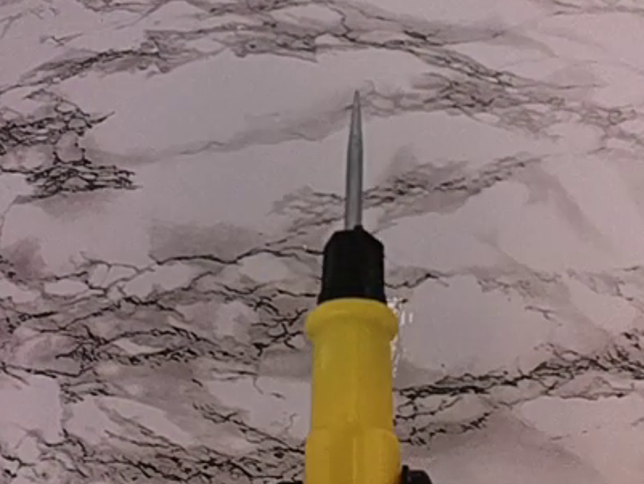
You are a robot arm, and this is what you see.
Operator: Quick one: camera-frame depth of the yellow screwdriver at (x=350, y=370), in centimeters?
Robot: The yellow screwdriver at (x=350, y=370) sits about 9.9 cm away.
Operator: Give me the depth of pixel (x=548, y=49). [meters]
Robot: About 0.295 m from the camera.
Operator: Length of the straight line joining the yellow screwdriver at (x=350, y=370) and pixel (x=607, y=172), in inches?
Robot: I'd say 8.4 in.
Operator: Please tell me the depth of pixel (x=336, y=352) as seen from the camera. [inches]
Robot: It's roughly 4.0 in from the lens.
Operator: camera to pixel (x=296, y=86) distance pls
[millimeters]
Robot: Around 291 mm.
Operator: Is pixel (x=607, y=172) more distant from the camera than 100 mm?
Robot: yes
